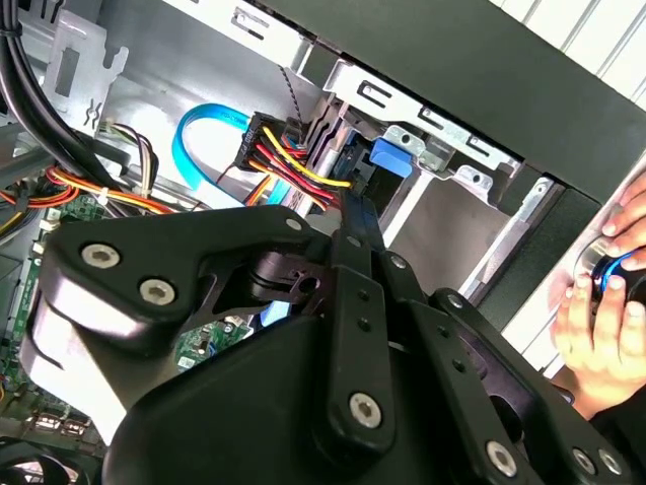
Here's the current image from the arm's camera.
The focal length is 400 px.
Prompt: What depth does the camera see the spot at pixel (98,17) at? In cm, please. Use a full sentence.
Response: From where the picture was taken, the spot at pixel (98,17) is about 26.2 centimetres away.

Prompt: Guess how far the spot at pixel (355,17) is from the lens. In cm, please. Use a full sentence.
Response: The camera is separated from the spot at pixel (355,17) by 12.5 centimetres.

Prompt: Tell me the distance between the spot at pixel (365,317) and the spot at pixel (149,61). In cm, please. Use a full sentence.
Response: The spot at pixel (149,61) lies at a distance from the spot at pixel (365,317) of about 27.0 centimetres.

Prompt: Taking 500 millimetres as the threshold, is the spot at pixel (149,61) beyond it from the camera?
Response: no

